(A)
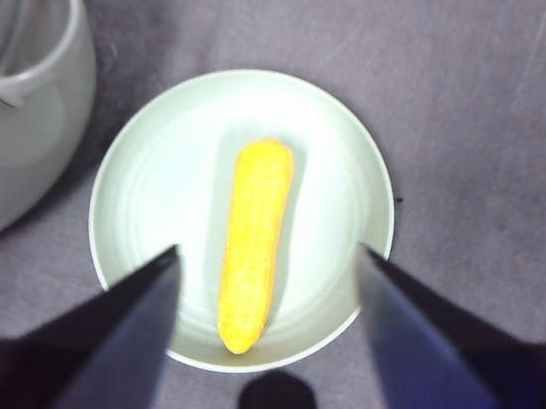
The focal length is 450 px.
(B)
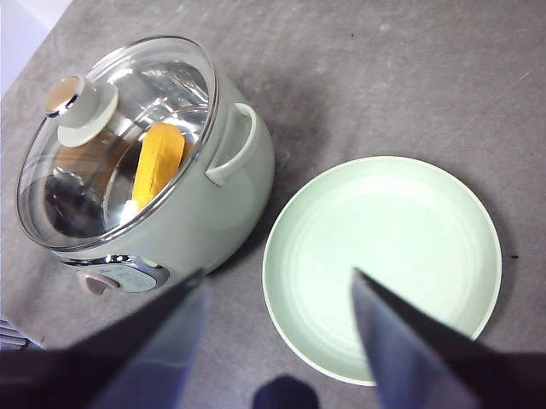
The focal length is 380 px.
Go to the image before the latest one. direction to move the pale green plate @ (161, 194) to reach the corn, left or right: right
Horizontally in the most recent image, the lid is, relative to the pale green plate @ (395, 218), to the left.
